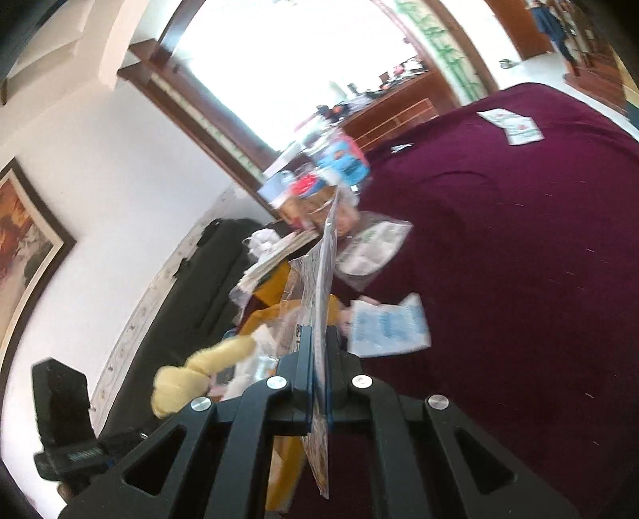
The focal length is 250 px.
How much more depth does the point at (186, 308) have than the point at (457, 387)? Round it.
104 centimeters
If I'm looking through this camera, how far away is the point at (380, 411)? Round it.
6 centimeters
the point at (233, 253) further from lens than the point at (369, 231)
yes
